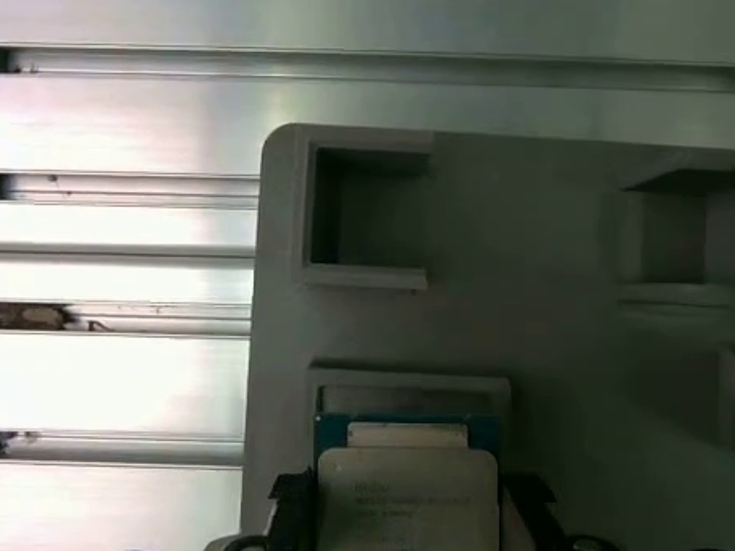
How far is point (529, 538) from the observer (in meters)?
0.122

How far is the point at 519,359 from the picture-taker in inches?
7.50

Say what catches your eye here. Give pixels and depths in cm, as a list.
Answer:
- grey fixture tray (533, 230): 19.0 cm

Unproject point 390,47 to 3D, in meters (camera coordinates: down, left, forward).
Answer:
(-0.071, -0.007, 0.196)

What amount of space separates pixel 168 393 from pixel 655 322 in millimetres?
149

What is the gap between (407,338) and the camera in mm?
190

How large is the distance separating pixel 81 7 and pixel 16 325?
0.102m

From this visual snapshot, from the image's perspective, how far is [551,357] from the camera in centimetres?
19.1

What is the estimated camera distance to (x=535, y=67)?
197mm

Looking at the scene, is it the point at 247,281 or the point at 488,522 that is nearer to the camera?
the point at 488,522

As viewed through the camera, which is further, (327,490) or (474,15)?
(474,15)

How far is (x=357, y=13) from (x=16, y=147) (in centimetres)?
11.4

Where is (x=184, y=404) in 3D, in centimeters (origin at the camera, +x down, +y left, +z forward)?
(4.0, 5.6, 19.7)

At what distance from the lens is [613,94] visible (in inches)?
7.72

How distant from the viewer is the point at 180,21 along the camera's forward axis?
7.70 inches

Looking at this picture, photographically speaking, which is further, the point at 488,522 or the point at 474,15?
the point at 474,15

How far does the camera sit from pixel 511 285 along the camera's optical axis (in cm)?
19.0

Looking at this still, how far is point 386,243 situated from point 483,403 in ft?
0.176
